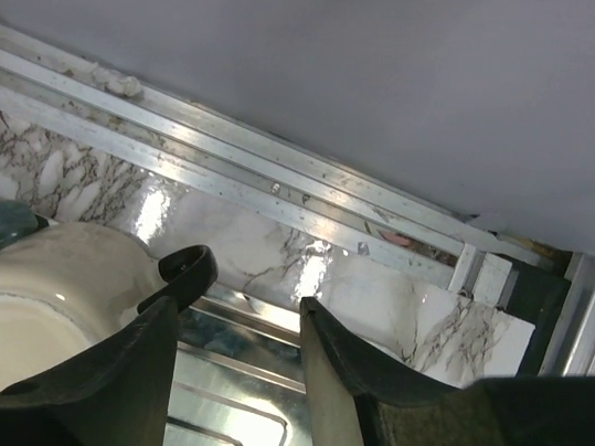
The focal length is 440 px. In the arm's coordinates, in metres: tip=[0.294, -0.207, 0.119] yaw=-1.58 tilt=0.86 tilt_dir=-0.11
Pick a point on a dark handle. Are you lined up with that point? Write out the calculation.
Dark handle: at (190, 271)
Spot straight below the gripper: (224, 282)
Gap right in the picture ≈ -0.017 m
Gap up in the picture ≈ 0.011 m
Picture right, in the arm's axes = (cos(yaw), sin(yaw)) = (cos(-1.58), sin(-1.58)) = (-0.009, -1.000)
Picture up, in the arm's axes = (-sin(yaw), cos(yaw)) = (1.000, -0.009)
Move = gap right × picture right + gap up × picture up = -0.017 × (-0.009, -1.000) + 0.011 × (1.000, -0.009) = (0.011, 0.017) m
Goal = tip + move = (0.294, -0.207) + (0.011, 0.017) = (0.305, -0.190) m
Length of the move = √(0.011² + 0.017²) = 0.02025 m
Lined up (within 0.02 m)? 0.02025 ≥ 0.02, so no
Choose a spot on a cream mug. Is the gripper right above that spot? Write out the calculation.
Cream mug: at (60, 290)
Spot straight below the gripper: (224, 282)
Gap right in the picture ≈ -0.061 m
Gap up in the picture ≈ 0.006 m
Picture right, in the arm's axes = (cos(yaw), sin(yaw)) = (cos(-1.58), sin(-1.58)) = (-0.009, -1.000)
Picture up, in the arm's axes = (-sin(yaw), cos(yaw)) = (1.000, -0.009)
Move = gap right × picture right + gap up × picture up = -0.061 × (-0.009, -1.000) + 0.006 × (1.000, -0.009) = (0.007, 0.061) m
Goal = tip + move = (0.294, -0.207) + (0.007, 0.061) = (0.301, -0.146) m
Length of the move = √(0.007² + 0.061²) = 0.061 m
Lined up (within 0.02 m)? 0.061 ≥ 0.02, so no
